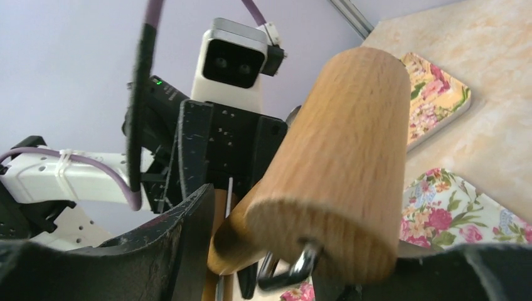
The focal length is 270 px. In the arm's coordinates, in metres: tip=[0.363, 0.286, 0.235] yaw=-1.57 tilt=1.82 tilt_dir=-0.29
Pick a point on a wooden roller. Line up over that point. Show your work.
Wooden roller: at (327, 197)
Going straight down, the gripper lands: below the picture
Offset right in the picture: about 0.048 m
Offset up in the picture: about -0.071 m (measured parallel to the ground, though from here the point appears above the landing spot)
Picture right, in the arm's axes = (cos(yaw), sin(yaw)) = (cos(-1.57), sin(-1.57)) = (0.001, -1.000)
Picture up, in the arm's axes = (-sin(yaw), cos(yaw)) = (1.000, 0.001)
Move = offset right * picture right + offset up * picture up = 0.048 * (0.001, -1.000) + (-0.071) * (1.000, 0.001) = (-0.071, -0.048) m
Goal = tip + move = (0.363, 0.286) + (-0.071, -0.048) = (0.292, 0.238) m
Length of the move = sqrt((-0.071)^2 + (-0.048)^2) = 0.086 m
Lined up before moving (within 0.02 m)? 0.086 >= 0.02, so no
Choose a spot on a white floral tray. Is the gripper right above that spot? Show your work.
White floral tray: at (453, 216)
Going straight down, the gripper lands: below the picture
Offset right in the picture: about 0.062 m
Offset up in the picture: about 0.089 m
Picture right, in the arm's axes = (cos(yaw), sin(yaw)) = (cos(-1.57), sin(-1.57)) = (0.001, -1.000)
Picture up, in the arm's axes = (-sin(yaw), cos(yaw)) = (1.000, 0.001)
Move = offset right * picture right + offset up * picture up = 0.062 * (0.001, -1.000) + 0.089 * (1.000, 0.001) = (0.089, -0.062) m
Goal = tip + move = (0.363, 0.286) + (0.089, -0.062) = (0.452, 0.224) m
Length of the move = sqrt(0.089^2 + (-0.062)^2) = 0.108 m
Lined up (within 0.02 m)? 0.108 >= 0.02, so no
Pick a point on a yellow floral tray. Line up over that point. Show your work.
Yellow floral tray: at (440, 95)
Going straight down, the gripper lands: below the picture
Offset right in the picture: about 0.160 m
Offset up in the picture: about 0.252 m
Picture right, in the arm's axes = (cos(yaw), sin(yaw)) = (cos(-1.57), sin(-1.57)) = (0.001, -1.000)
Picture up, in the arm's axes = (-sin(yaw), cos(yaw)) = (1.000, 0.001)
Move = offset right * picture right + offset up * picture up = 0.160 * (0.001, -1.000) + 0.252 * (1.000, 0.001) = (0.252, -0.160) m
Goal = tip + move = (0.363, 0.286) + (0.252, -0.160) = (0.615, 0.126) m
Length of the move = sqrt(0.252^2 + (-0.160)^2) = 0.299 m
Lined up before moving (within 0.02 m)? 0.299 >= 0.02, so no
